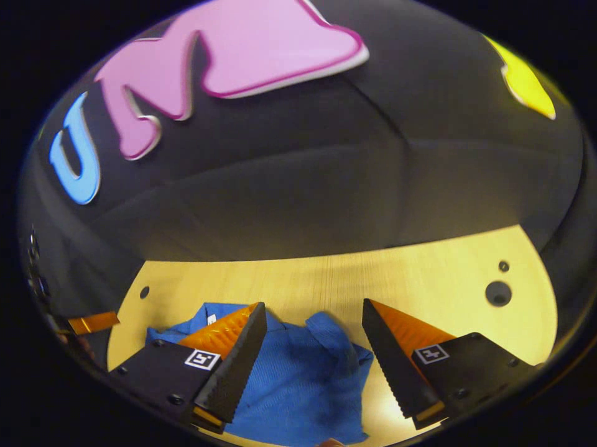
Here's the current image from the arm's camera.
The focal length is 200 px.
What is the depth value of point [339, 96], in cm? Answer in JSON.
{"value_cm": 14.8}
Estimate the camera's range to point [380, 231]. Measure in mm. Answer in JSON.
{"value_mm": 291}
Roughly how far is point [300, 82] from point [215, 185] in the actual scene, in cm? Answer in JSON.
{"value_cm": 19.1}
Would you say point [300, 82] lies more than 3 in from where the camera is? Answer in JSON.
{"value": true}
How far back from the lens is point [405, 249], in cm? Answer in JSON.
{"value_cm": 30.6}
